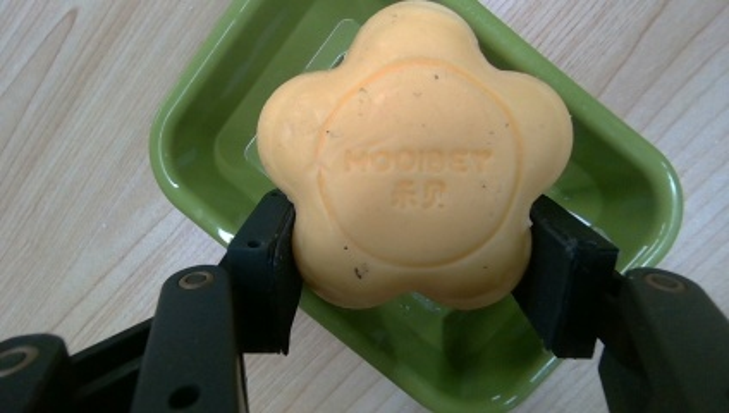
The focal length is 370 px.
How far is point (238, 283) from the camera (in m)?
0.068
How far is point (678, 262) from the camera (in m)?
0.129
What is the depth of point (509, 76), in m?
0.062
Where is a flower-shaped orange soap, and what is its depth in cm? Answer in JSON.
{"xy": [416, 140], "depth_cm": 5.8}
